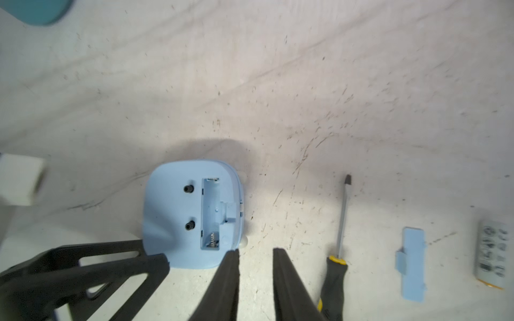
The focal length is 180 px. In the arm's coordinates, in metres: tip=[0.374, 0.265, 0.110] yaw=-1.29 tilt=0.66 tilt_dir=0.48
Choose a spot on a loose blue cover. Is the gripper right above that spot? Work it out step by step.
Loose blue cover: pixel (412, 264)
Going straight down, the gripper lands at: (268, 226)
Offset right in the picture ≈ 0.130 m
Offset up in the picture ≈ -0.026 m
Picture right, in the arm's axes = (cos(yaw), sin(yaw)) = (cos(-1.29), sin(-1.29)) = (0.277, -0.961)
Picture up, in the arm's axes = (-sin(yaw), cos(yaw)) = (0.961, 0.277)
Move = offset right × picture right + offset up × picture up = 0.130 × (0.277, -0.961) + (-0.026) × (0.961, 0.277) = (0.011, -0.132) m
Goal = tip + move = (0.374, 0.265) + (0.011, -0.132) = (0.385, 0.133) m
Distance to move = √(0.011² + (-0.132)²) = 0.132 m
Lined up (within 0.02 m)? 0.132 ≥ 0.02, so no
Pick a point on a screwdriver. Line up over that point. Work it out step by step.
Screwdriver: pixel (338, 250)
Going straight down, the gripper lands at: (268, 226)
Offset right in the picture ≈ 0.067 m
Offset up in the picture ≈ -0.018 m
Picture right, in the arm's axes = (cos(yaw), sin(yaw)) = (cos(-1.29), sin(-1.29)) = (0.277, -0.961)
Picture up, in the arm's axes = (-sin(yaw), cos(yaw)) = (0.961, 0.277)
Move = offset right × picture right + offset up × picture up = 0.067 × (0.277, -0.961) + (-0.018) × (0.961, 0.277) = (0.001, -0.069) m
Goal = tip + move = (0.374, 0.265) + (0.001, -0.069) = (0.375, 0.196) m
Distance to move = √(0.001² + (-0.069)²) = 0.069 m
Already lined up (within 0.02 m)? 0.069 ≥ 0.02, so no
